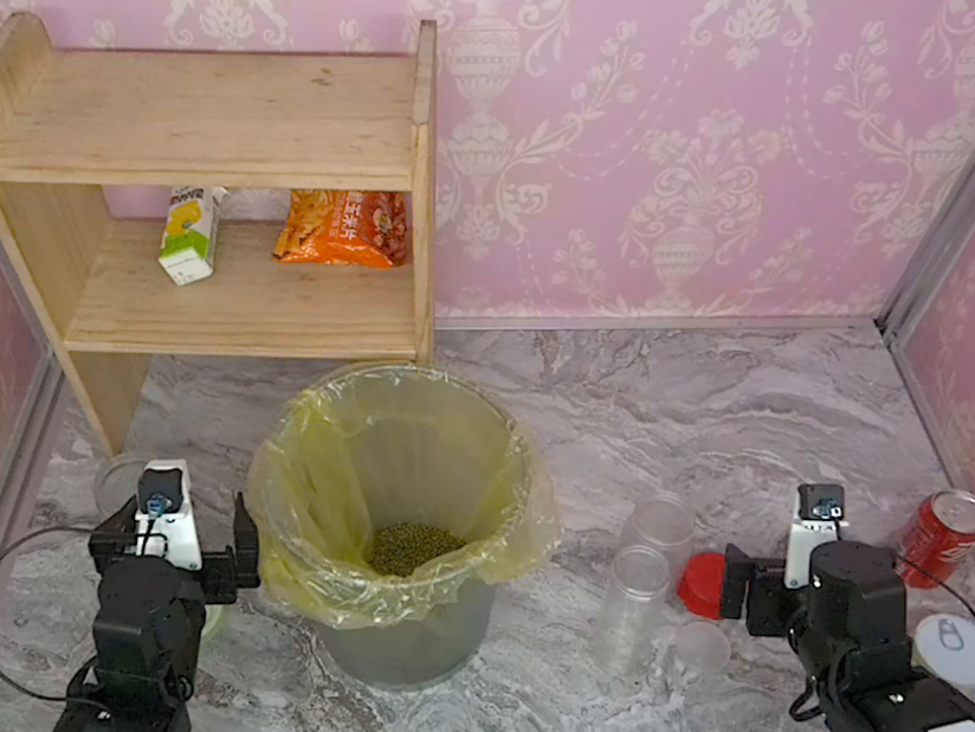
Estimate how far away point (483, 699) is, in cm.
89.6
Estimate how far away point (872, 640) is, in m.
0.644
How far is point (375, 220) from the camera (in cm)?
98.4
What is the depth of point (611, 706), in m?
0.892
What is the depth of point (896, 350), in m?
1.269
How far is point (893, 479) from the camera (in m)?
1.069
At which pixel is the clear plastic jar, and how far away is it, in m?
(701, 652), 0.921 m
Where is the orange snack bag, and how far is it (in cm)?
(323, 228), 96.8 cm
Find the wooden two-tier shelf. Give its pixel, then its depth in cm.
(159, 204), 99.2 cm
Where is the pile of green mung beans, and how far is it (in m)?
(401, 547), 0.981 m
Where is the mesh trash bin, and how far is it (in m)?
(445, 649), 0.924 m
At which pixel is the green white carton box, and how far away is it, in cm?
(187, 252), 94.1 cm
